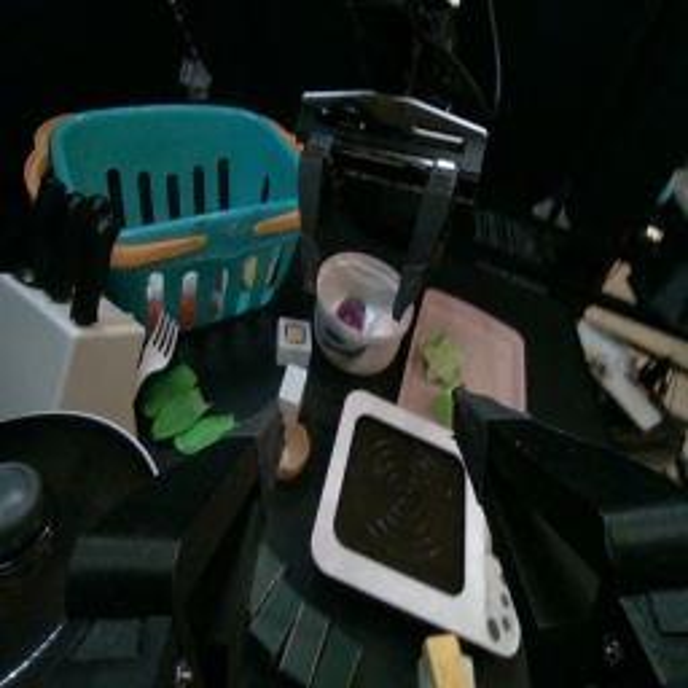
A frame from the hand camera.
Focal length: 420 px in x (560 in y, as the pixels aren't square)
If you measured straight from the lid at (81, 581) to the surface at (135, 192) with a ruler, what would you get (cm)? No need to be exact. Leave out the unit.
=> 49
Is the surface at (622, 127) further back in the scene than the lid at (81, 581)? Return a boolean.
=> true
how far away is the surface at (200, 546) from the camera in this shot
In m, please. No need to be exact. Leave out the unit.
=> 0.08
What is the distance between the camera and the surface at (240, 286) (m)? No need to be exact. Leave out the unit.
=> 0.46
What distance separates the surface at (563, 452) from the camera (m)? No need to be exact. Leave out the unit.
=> 0.09
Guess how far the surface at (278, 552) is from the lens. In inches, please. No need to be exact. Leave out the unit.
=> 14
